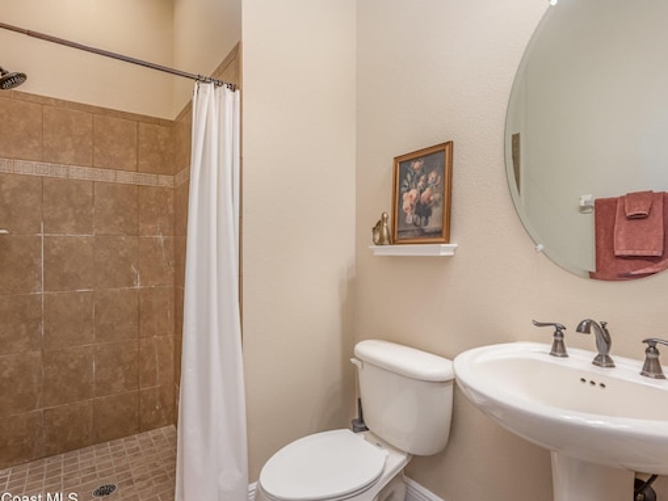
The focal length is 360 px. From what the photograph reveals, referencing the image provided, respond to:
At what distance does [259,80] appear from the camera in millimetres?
1586

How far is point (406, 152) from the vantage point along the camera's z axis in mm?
1639

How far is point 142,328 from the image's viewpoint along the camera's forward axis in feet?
7.51

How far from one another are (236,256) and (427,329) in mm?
874

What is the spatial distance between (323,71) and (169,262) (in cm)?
157

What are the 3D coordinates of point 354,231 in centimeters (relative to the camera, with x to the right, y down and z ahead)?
(11, -10, 191)

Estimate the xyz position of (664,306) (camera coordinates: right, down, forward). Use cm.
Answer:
(84, 14, 95)

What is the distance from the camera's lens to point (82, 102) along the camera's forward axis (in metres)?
2.11

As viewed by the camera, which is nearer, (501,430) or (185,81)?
(501,430)

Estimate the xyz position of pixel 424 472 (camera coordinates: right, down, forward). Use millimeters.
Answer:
(391, 968, 1590)

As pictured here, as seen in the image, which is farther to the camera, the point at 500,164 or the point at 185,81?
the point at 185,81

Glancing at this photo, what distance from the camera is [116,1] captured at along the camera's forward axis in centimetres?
232

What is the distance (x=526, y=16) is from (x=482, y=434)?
4.82ft

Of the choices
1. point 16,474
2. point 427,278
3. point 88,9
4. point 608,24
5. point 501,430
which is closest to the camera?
point 608,24

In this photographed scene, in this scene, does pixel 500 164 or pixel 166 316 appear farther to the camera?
pixel 166 316

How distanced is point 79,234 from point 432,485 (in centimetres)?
229

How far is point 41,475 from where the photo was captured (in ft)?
6.10

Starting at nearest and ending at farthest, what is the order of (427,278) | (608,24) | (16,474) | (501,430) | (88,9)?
1. (608,24)
2. (501,430)
3. (427,278)
4. (16,474)
5. (88,9)

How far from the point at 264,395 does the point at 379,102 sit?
4.92 feet

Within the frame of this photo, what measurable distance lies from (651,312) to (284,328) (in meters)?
1.29

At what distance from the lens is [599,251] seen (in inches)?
42.0

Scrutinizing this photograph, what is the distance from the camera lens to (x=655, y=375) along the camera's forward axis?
893 millimetres

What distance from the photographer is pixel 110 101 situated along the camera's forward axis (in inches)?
87.6
